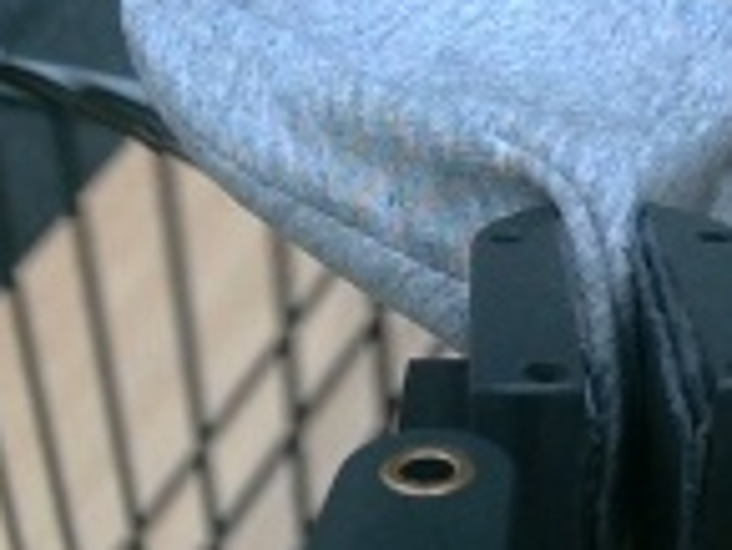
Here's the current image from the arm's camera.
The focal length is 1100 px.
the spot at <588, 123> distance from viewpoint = 12.1cm
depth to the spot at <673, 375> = 8.8cm
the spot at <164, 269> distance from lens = 48.5cm
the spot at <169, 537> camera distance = 39.4cm
